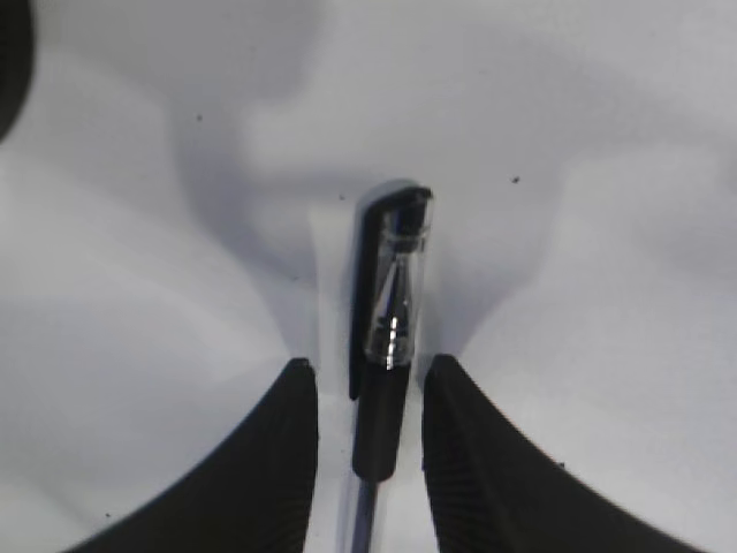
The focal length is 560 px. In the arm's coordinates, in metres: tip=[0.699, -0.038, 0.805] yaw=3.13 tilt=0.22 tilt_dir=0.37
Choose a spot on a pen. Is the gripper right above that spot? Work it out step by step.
Pen: at (395, 288)
Spot straight below the gripper: (365, 373)
Error right in the image ~ 0.006 m
Error up in the image ~ 0.020 m
Image right, in the arm's axes = (cos(yaw), sin(yaw)) = (cos(3.13), sin(3.13)) = (-1.000, 0.012)
Image up, in the arm's axes = (-sin(yaw), cos(yaw)) = (-0.012, -1.000)
Move = error right * image right + error up * image up = 0.006 * (-1.000, 0.012) + 0.020 * (-0.012, -1.000) = (-0.006, -0.020) m
New position = tip + move = (0.699, -0.038) + (-0.006, -0.020) = (0.693, -0.058) m
Distance to move = sqrt((-0.006)**2 + (-0.020)**2) = 0.021 m
Lined up (within 0.02 m)? 0.021 >= 0.02, so no
